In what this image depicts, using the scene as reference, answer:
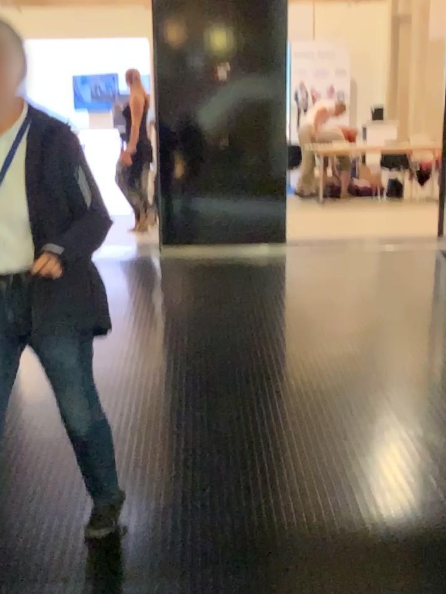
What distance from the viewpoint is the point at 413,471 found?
3954 mm

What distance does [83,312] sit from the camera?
117 inches

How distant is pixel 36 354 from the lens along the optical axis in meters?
3.15

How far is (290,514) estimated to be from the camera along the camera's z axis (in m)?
3.64

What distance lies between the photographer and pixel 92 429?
129 inches

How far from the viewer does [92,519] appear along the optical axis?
3434mm

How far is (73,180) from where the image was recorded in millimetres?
2825

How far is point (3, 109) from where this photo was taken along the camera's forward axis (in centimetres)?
297

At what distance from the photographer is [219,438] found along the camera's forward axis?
14.2 feet
